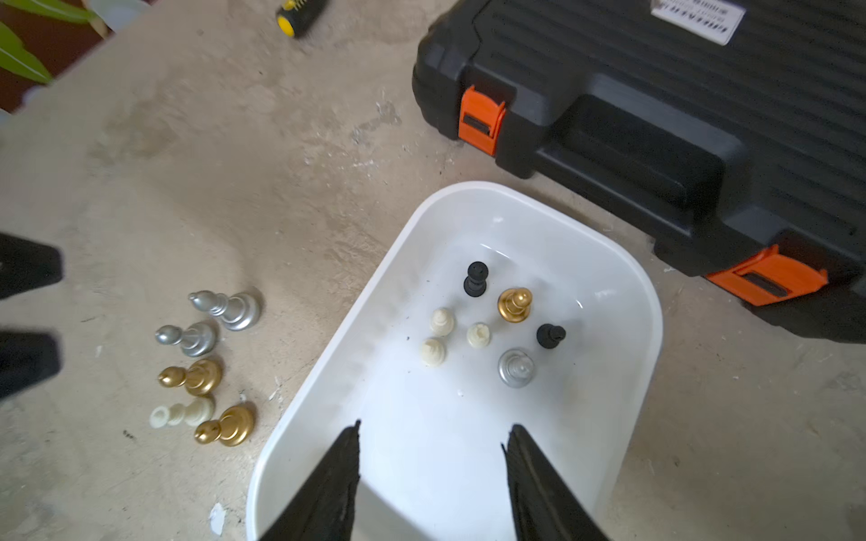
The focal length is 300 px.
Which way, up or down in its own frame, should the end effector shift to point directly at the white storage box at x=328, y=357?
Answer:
Go down.
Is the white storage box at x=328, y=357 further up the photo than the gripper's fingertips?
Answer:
Yes.
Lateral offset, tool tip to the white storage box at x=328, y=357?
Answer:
It comes to 6.1cm left.
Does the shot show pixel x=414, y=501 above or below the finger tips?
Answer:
Pixel x=414, y=501 appears below the finger tips in the shot.
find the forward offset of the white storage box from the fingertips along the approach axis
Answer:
7.4cm along the approach axis.
